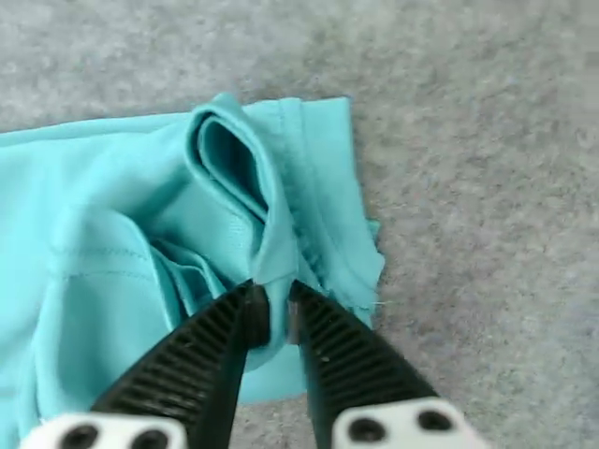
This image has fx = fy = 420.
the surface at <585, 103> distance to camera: 17 cm
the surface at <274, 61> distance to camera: 16 cm
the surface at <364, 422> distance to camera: 7 cm
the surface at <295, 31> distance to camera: 16 cm
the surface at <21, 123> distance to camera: 16 cm
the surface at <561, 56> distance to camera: 17 cm
